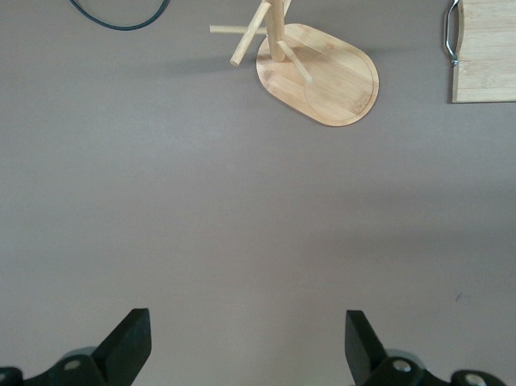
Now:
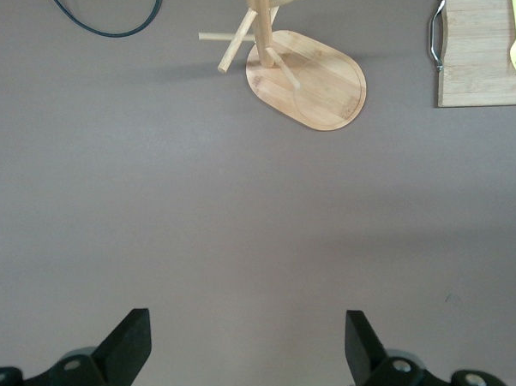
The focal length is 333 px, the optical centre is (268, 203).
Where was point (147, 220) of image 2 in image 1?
[155, 215]
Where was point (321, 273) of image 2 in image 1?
[330, 270]
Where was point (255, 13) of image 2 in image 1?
[268, 4]
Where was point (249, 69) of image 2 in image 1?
[259, 63]
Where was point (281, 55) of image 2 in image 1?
[293, 48]
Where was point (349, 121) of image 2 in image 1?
[360, 117]
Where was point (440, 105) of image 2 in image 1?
[454, 101]
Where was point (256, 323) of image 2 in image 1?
[264, 319]
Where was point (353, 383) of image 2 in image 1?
on the gripper
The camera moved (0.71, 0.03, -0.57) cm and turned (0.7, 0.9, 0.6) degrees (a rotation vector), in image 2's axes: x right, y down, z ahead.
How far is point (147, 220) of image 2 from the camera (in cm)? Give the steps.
In image 1: (155, 215)
Lens distortion: small
With the camera's turn undone = (155, 215) rotated by (-0.7, -0.9, -0.6) degrees = (149, 220)
Parallax in x = 149 − 147 = 2 px, too small to triangulate
Depth by eye ≈ 63.4 cm
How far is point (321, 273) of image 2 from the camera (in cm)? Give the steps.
In image 1: (330, 270)
Lens distortion: small
With the camera's turn undone = (330, 270) rotated by (-0.7, -0.9, -0.6) degrees = (325, 273)
Parallax in x = 325 − 321 = 4 px, too small to triangulate
Depth by eye ≈ 63.6 cm
